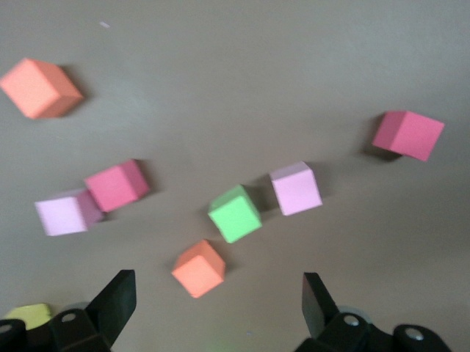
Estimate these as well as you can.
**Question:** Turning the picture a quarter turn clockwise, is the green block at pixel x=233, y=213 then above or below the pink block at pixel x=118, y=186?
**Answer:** below

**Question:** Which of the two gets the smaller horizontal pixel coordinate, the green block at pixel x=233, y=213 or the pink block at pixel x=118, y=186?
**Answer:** the pink block

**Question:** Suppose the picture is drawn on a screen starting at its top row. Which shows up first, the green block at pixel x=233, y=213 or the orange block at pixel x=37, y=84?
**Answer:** the orange block

